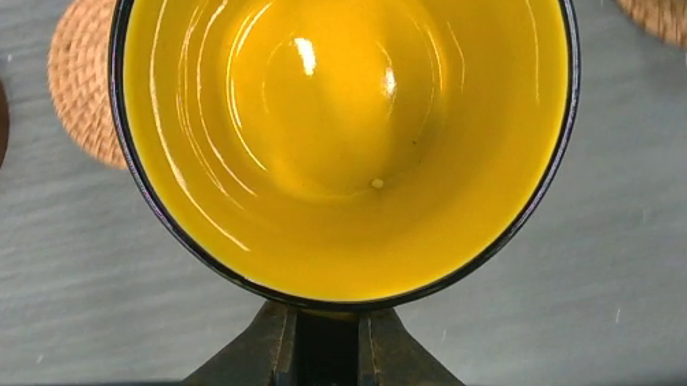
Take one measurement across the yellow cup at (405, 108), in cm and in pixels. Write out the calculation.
Actual span ≈ 8.8 cm
Edges: (114, 108), (574, 108)
Span in the image = 574 − 114 = 460 px
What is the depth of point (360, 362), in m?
0.093
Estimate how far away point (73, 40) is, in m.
0.263
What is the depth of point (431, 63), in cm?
13.2
